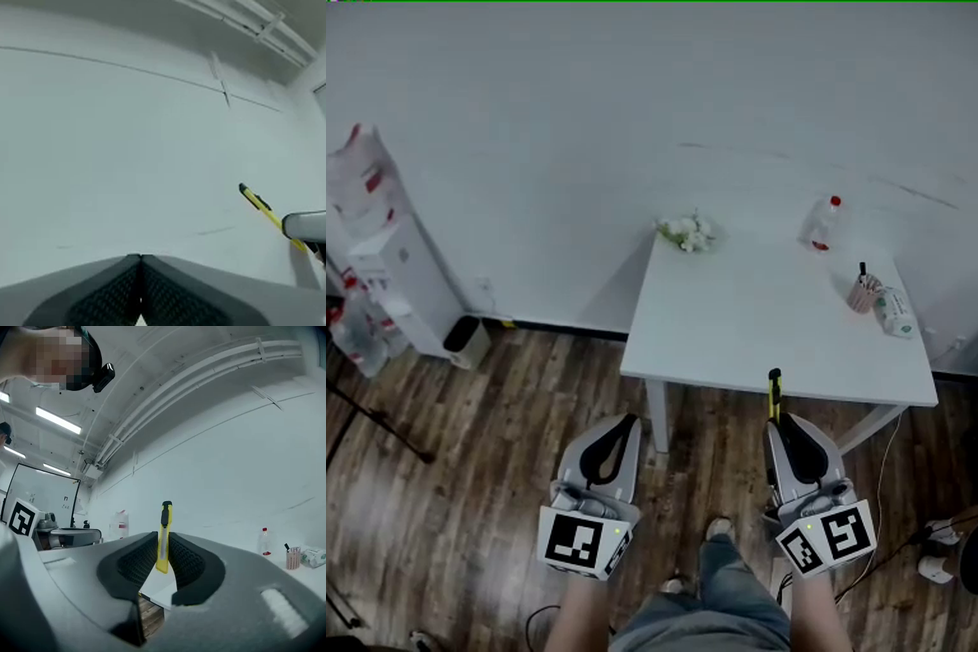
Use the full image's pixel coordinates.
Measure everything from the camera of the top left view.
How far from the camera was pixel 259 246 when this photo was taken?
1.281 meters

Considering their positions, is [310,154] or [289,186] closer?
[289,186]

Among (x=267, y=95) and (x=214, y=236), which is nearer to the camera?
(x=214, y=236)

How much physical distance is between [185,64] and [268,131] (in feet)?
3.152

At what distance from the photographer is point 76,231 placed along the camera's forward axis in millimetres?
797

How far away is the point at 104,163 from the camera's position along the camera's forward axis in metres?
0.964

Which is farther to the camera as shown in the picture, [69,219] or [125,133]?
[125,133]

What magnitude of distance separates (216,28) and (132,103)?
1790 millimetres

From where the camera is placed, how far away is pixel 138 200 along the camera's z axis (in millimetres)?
984

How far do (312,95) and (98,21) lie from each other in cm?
241.0

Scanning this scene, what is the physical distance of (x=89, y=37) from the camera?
1194mm

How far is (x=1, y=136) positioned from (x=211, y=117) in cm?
128.3

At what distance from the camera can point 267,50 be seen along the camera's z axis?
8.461 ft

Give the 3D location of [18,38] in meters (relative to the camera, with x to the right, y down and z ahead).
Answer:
(-0.828, -0.735, 0.930)

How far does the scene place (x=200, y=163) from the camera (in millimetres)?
1260

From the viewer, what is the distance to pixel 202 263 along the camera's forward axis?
1.037m

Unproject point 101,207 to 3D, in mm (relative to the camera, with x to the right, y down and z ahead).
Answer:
(-274, 199, 886)

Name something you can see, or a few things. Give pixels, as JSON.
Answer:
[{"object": "utility knife", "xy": [260, 207]}]
